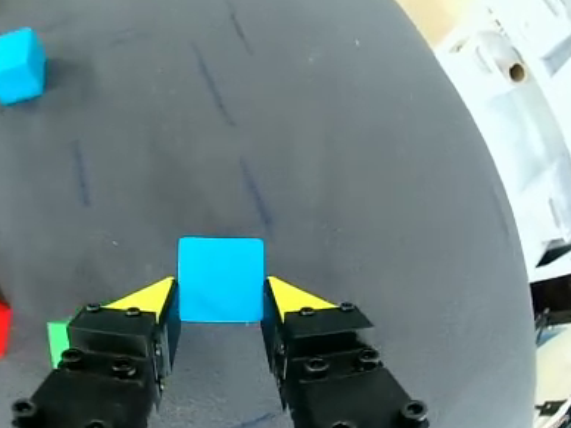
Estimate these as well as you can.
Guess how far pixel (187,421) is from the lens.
Pixel (187,421) sits 12.3 cm from the camera.
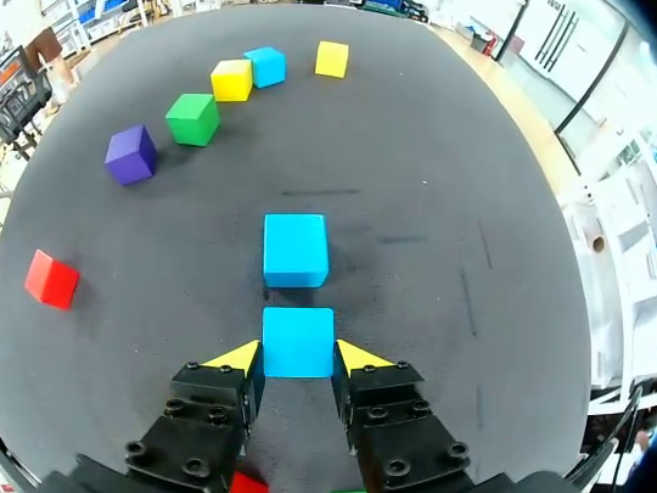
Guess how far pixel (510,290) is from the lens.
Pixel (510,290) sits 16.4 cm from the camera.
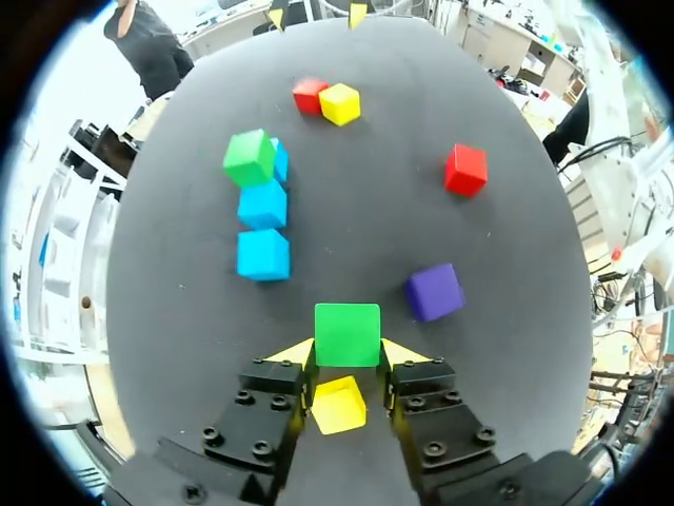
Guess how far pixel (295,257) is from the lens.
Pixel (295,257) sits 17.4 cm from the camera.
